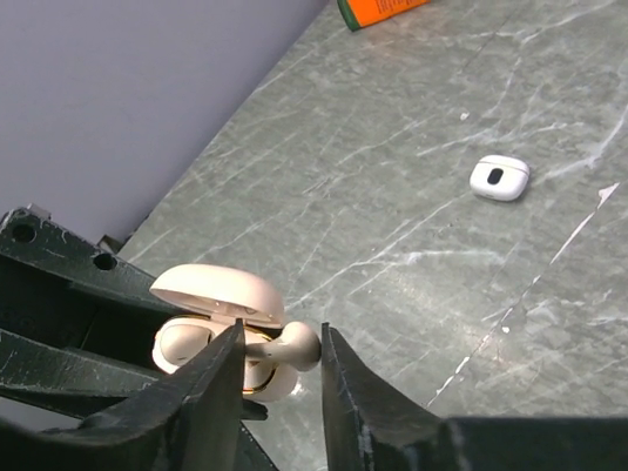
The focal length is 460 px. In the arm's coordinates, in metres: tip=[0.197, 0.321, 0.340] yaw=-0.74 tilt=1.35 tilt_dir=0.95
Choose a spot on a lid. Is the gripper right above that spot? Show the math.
Lid: at (202, 288)
Spot straight below the gripper: (288, 340)
Offset right in the picture ≈ -0.022 m
Offset up in the picture ≈ 0.015 m
Picture right, in the arm's axes = (cos(yaw), sin(yaw)) = (cos(-0.74), sin(-0.74)) = (0.738, -0.674)
Picture up, in the arm's axes = (-sin(yaw), cos(yaw)) = (0.674, 0.738)
Move = offset right × picture right + offset up × picture up = -0.022 × (0.738, -0.674) + 0.015 × (0.674, 0.738) = (-0.006, 0.026) m
New position = tip + move = (0.197, 0.321) + (-0.006, 0.026) = (0.191, 0.347) m
Length of the move = √((-0.006)² + 0.026²) = 0.027 m
Lined up (within 0.02 m)? 0.027 ≥ 0.02, so no
